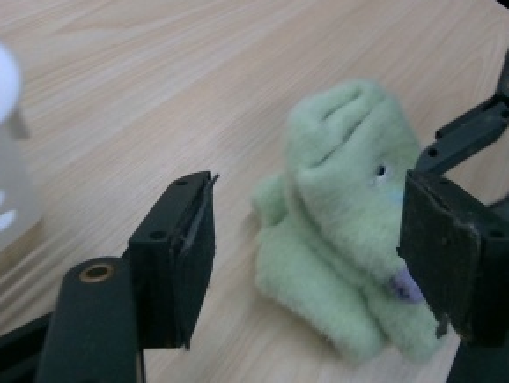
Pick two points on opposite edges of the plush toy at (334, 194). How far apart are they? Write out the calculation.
Physical size ≈ 10.8 cm
Endpoints: (323, 91), (352, 360)
Apparent size = √((352 - 323)² + (360 - 91)²) = 271 px
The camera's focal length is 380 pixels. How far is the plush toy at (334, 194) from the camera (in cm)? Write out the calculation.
Distance = focal length × physical size / apparent size = 380 × 10.8 / 271 = 15.1 cm
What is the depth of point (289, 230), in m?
0.152
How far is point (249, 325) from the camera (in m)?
0.157
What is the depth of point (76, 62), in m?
0.198
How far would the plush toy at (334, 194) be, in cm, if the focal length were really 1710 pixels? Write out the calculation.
Distance = focal length × physical size / apparent size = 1710 × 10.8 / 271 = 68.1 cm
